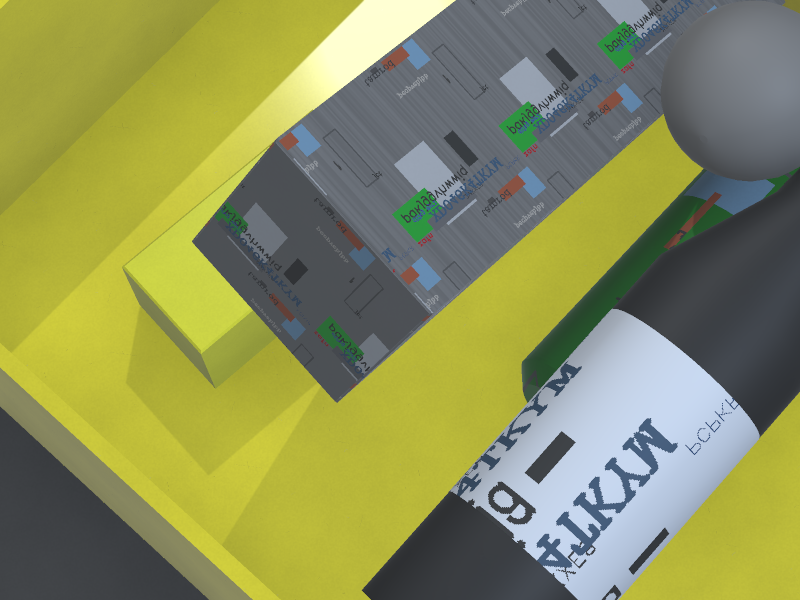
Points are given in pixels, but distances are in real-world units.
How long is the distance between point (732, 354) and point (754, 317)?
13 mm

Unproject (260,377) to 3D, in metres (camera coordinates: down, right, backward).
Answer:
(0.027, -0.049, -0.875)

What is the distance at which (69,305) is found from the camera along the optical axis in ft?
2.91

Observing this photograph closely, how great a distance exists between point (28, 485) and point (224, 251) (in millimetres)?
142

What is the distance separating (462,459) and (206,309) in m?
0.10

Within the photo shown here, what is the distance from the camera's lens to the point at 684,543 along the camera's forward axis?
2.778 ft

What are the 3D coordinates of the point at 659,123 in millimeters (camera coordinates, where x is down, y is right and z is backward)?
(-64, 94, -898)

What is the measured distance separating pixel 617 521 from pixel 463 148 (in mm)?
123

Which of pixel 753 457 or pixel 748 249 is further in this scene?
pixel 753 457

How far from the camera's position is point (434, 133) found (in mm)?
757

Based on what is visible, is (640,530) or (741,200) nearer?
(640,530)

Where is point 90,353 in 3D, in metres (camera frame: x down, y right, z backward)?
(0.019, -0.110, -0.882)

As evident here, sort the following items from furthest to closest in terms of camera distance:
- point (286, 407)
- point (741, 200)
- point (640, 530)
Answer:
point (286, 407), point (741, 200), point (640, 530)

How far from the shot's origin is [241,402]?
2.862ft

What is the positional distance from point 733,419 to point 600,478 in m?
0.04

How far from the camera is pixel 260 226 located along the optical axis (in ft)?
2.49

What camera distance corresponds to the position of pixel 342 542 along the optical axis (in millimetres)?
854

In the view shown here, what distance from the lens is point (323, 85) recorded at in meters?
0.91

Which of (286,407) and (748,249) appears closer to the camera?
(748,249)

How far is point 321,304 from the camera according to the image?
0.76 m

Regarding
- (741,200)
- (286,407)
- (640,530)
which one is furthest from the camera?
(286,407)

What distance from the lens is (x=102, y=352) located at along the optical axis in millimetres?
881

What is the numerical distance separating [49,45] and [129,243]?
0.285ft
